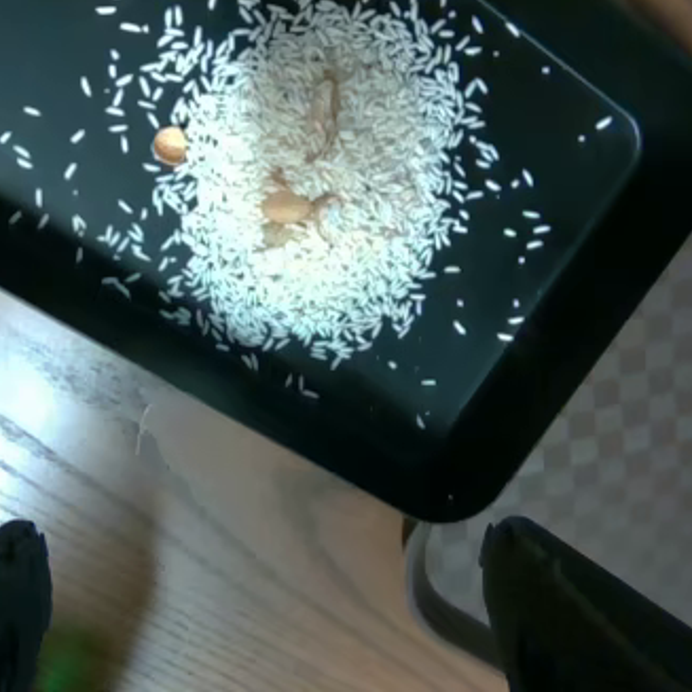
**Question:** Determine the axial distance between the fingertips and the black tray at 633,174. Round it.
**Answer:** About 8 inches

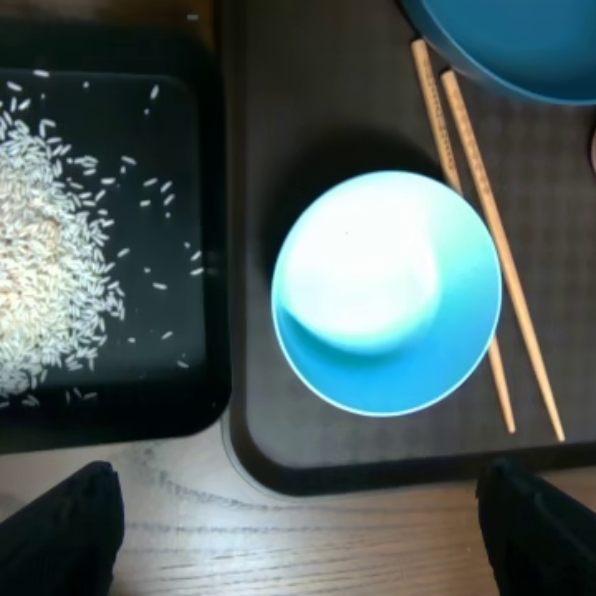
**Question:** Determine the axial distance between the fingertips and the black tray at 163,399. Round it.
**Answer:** About 6 inches

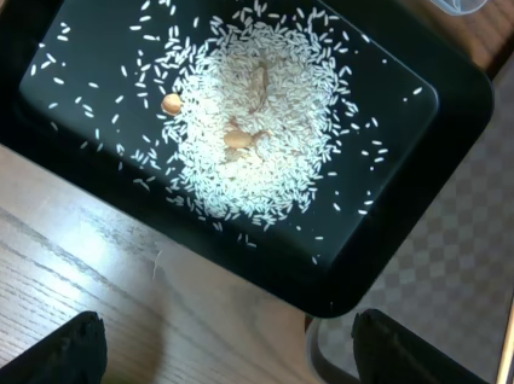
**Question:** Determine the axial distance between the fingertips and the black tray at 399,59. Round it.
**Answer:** About 8 inches

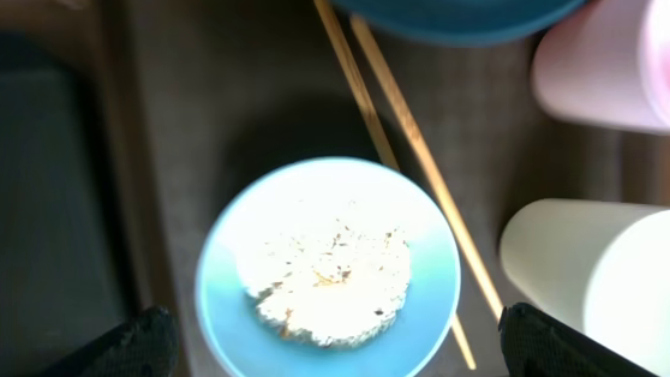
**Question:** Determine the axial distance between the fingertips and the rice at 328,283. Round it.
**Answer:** About 4 inches

